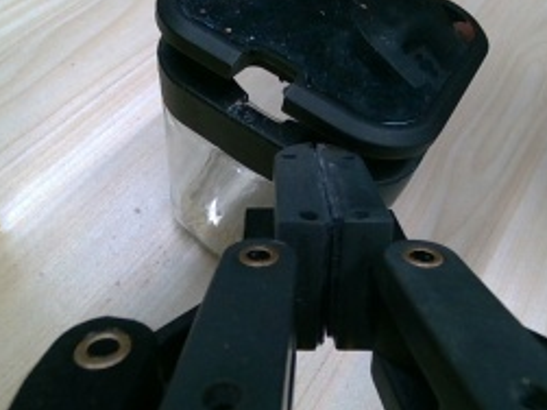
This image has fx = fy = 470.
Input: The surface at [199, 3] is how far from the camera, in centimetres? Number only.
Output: 11.9
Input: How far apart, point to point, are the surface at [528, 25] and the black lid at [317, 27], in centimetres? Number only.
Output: 23.3
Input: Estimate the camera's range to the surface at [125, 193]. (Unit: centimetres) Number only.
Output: 19.0
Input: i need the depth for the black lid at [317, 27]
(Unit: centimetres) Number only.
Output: 12.4
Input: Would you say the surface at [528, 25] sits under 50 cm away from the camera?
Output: Yep.
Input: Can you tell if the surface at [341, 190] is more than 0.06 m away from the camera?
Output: Yep.
